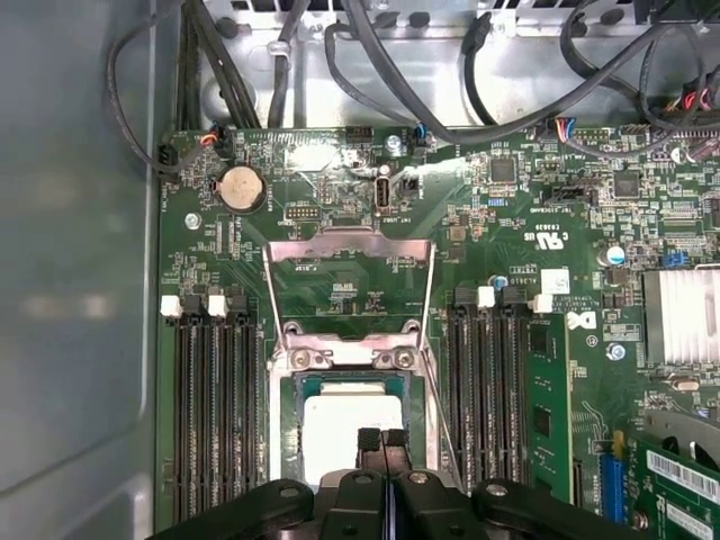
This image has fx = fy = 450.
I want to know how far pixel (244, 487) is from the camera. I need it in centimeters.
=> Roughly 19.8 cm
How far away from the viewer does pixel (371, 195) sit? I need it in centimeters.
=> Roughly 20.9 cm
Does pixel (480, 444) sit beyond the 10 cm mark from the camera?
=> Yes
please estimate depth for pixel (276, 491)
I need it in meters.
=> Roughly 0.103 m
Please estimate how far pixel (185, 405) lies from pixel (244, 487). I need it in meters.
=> Roughly 0.045 m
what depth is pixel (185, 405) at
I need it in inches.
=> Roughly 7.8 in
